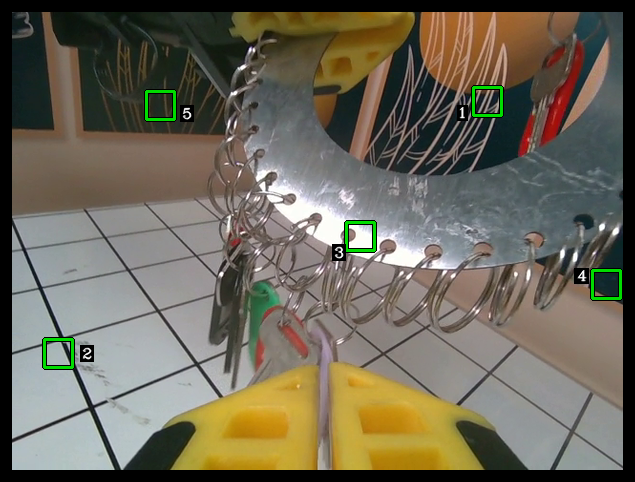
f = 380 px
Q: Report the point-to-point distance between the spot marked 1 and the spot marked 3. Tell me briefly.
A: 56.1 cm
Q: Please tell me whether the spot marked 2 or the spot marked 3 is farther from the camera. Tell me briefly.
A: The spot marked 2 is the farther one.
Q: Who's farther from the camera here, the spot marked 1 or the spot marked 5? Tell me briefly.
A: The spot marked 5 sits farther back.
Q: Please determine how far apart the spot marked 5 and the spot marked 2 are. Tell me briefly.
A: About 51.8 cm, straight-line.
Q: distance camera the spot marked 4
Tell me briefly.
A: Close to 48.9 cm.
